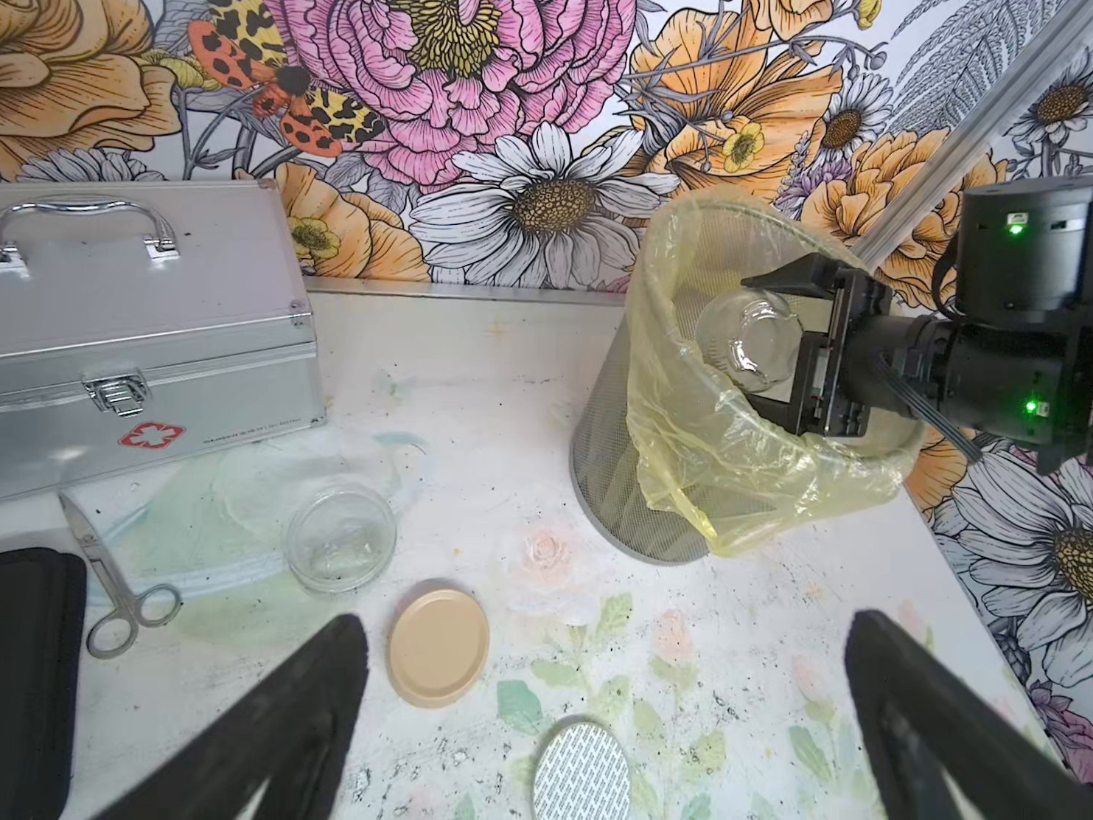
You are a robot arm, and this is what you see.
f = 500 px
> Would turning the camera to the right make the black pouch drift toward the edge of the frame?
Yes.
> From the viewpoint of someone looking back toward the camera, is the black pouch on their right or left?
Right.
